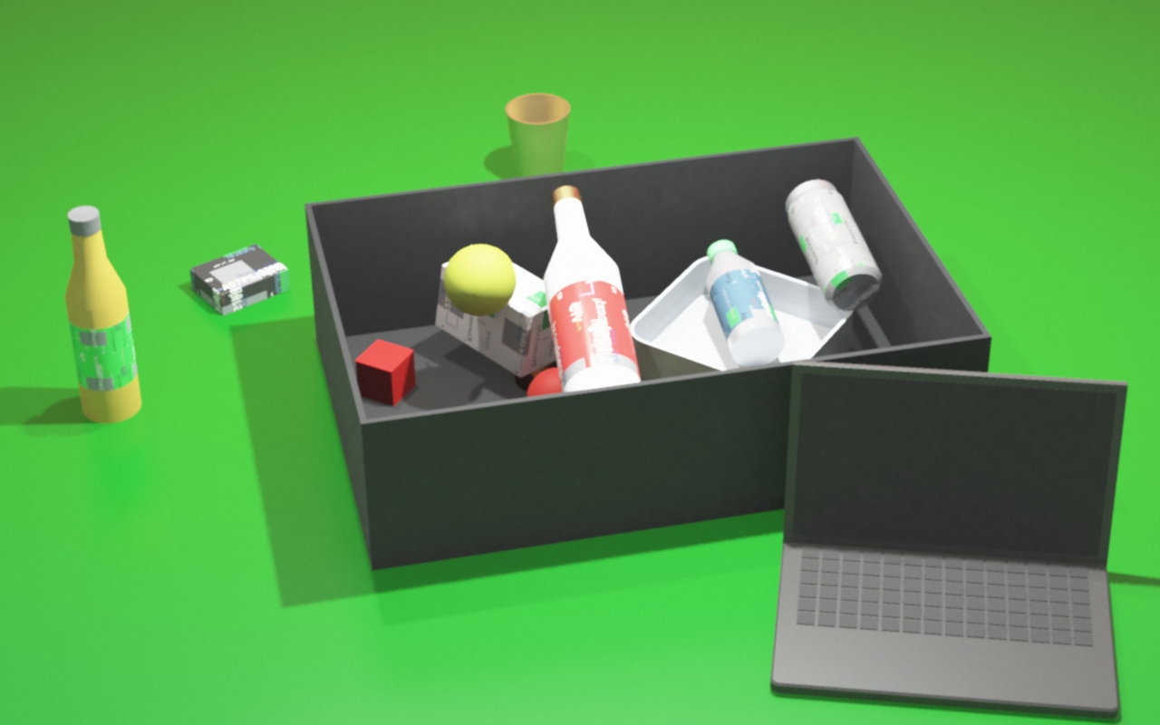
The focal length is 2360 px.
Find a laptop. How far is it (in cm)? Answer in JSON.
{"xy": [949, 539], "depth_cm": 220.6}
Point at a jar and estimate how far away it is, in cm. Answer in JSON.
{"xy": [833, 246], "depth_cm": 241.3}
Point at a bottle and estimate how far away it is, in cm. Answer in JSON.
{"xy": [100, 325], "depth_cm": 235.2}
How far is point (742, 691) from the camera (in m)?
2.076
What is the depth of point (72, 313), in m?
2.352
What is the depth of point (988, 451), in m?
2.166
